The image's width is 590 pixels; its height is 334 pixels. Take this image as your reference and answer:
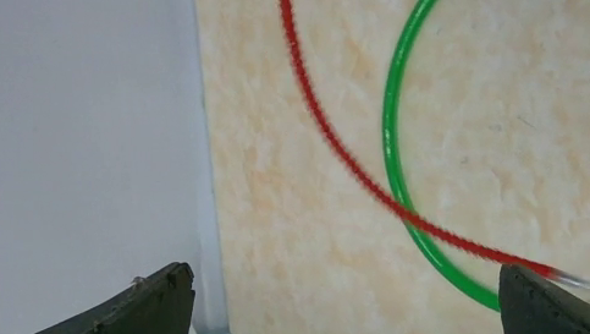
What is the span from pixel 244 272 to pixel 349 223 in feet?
0.677

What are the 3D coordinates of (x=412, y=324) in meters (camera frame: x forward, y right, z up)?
(0.486, 0.112, -0.150)

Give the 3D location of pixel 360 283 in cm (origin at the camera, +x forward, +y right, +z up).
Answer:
(52.8, 6.8, -11.9)

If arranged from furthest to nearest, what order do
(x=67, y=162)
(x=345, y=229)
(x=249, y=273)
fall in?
1. (x=249, y=273)
2. (x=67, y=162)
3. (x=345, y=229)

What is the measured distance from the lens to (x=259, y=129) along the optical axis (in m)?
0.611

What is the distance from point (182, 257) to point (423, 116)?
0.410m

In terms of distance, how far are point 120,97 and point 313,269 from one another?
303mm

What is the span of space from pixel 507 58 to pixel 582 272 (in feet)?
0.547

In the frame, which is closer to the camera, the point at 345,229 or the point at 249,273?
the point at 345,229

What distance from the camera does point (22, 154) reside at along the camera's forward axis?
1.907 feet

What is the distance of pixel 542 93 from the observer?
369 mm

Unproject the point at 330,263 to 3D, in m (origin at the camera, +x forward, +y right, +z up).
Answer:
(0.557, 0.039, -0.103)

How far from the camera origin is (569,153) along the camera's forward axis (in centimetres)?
35.9

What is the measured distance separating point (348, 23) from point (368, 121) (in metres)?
0.091

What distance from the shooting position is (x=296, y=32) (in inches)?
21.47

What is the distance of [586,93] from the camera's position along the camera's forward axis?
1.136ft

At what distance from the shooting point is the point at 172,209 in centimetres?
70.2

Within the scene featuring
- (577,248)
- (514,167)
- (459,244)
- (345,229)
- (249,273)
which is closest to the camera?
(577,248)

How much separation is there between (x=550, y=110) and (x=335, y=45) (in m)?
0.215

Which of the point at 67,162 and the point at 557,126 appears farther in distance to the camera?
the point at 67,162

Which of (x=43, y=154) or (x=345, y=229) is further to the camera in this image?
(x=43, y=154)

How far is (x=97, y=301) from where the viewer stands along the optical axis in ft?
2.109

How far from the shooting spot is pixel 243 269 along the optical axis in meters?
0.679
